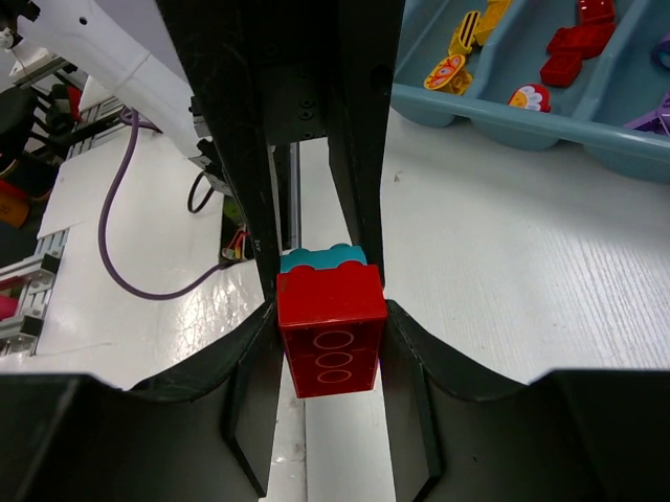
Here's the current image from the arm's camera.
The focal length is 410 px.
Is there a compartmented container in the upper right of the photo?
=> Yes, a container with compartments is in the upper right.
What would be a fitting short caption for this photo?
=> Gripper holding toy bricks
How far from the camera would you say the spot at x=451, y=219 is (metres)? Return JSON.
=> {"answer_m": 0.469}
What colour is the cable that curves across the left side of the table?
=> The cable is purple.
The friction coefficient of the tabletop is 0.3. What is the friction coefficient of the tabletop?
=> The friction coefficient of the tabletop is 0.3.
